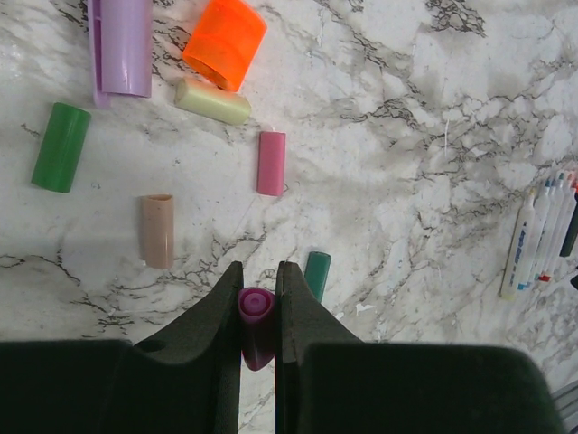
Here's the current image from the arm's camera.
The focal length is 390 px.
Comparing the surface at (395, 197) with the surface at (221, 393), the object at greater depth is the surface at (395, 197).
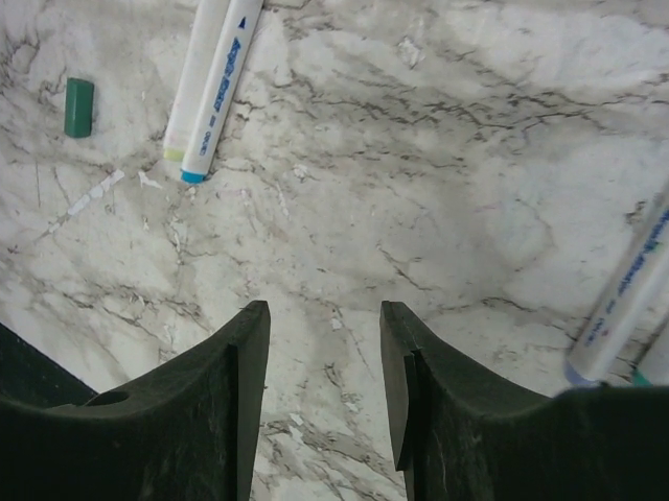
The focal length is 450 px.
Comparing the surface at (635, 161) with the surface at (540, 377), the object at greater depth is the surface at (540, 377).
